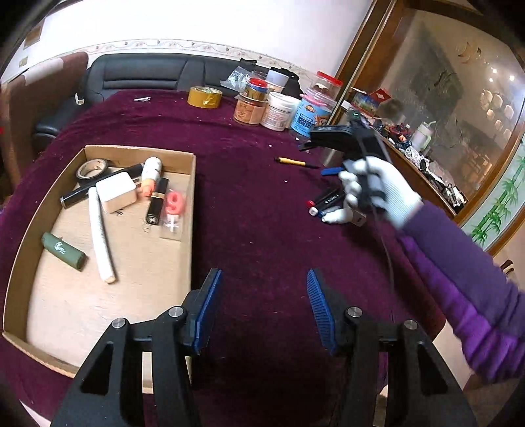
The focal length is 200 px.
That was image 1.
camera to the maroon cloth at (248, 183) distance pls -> ~0.332 meters
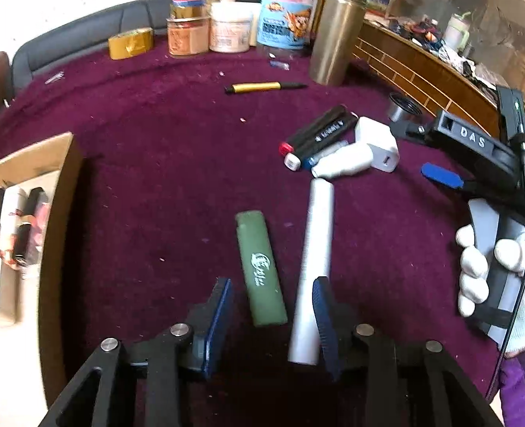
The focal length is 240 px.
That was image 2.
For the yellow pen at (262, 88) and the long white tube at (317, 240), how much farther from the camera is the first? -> ~0.134 meters
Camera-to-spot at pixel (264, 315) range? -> ~0.131 meters
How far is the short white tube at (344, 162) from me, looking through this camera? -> ~0.202 meters
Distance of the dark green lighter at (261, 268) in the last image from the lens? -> ~0.145 meters
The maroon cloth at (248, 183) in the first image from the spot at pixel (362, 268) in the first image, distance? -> ~0.234 meters
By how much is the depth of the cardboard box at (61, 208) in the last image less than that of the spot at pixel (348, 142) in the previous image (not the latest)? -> 0.144 meters
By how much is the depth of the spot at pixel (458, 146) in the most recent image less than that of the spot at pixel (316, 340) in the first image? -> 0.067 meters
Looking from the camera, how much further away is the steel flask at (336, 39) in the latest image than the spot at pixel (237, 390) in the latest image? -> ~0.171 meters
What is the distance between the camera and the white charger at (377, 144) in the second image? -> ~0.216 meters
